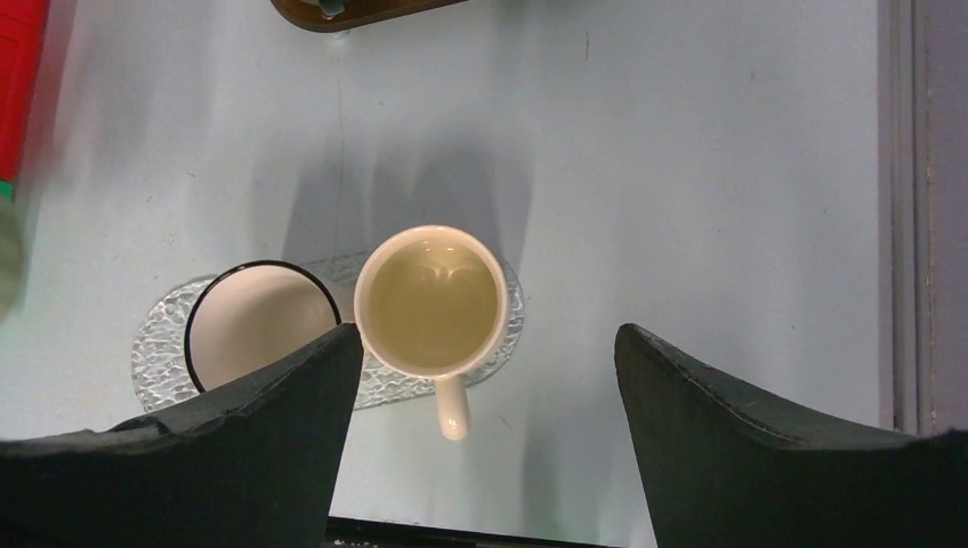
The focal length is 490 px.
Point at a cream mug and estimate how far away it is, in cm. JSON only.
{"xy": [432, 284], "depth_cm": 36.5}
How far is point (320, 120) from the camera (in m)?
0.390
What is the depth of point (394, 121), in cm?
39.0
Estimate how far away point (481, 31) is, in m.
0.401
